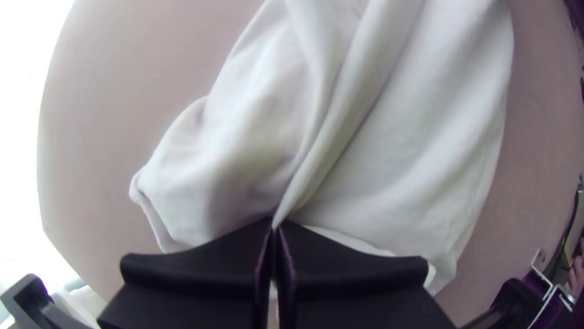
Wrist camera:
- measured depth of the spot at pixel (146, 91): 0.121 metres.
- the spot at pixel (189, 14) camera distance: 0.109 metres.
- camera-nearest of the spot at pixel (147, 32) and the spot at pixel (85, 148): The spot at pixel (147, 32).
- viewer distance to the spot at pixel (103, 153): 0.134 metres.
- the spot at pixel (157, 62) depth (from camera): 0.117 metres.
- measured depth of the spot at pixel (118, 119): 0.127 metres.
